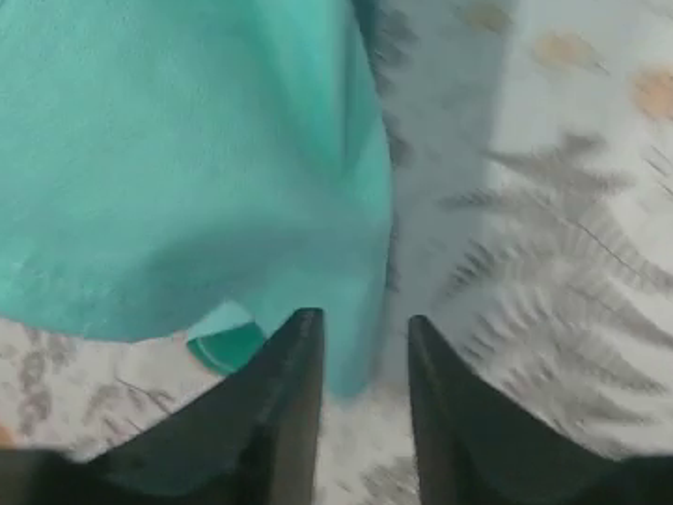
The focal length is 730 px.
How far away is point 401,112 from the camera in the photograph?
0.313 m

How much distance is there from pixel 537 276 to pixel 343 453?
4.55 inches

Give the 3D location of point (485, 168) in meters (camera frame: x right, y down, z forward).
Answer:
(0.061, -0.034, 0.298)

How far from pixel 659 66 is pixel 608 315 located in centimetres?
9.7

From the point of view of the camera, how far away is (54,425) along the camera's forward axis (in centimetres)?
39.4

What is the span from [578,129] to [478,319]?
0.086 metres

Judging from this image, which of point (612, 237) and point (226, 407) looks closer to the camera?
point (226, 407)

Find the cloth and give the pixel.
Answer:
(140, 66)

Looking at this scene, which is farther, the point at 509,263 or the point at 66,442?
the point at 66,442

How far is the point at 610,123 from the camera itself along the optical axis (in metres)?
0.278

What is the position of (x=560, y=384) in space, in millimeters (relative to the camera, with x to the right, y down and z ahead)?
(88, 52, 285)

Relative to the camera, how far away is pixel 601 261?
27.9cm

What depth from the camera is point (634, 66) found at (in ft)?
0.900

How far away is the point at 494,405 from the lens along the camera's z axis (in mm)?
95

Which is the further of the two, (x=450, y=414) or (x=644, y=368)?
(x=644, y=368)

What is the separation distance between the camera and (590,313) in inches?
11.06

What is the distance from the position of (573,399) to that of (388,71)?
0.513 feet

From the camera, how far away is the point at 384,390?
31.6cm
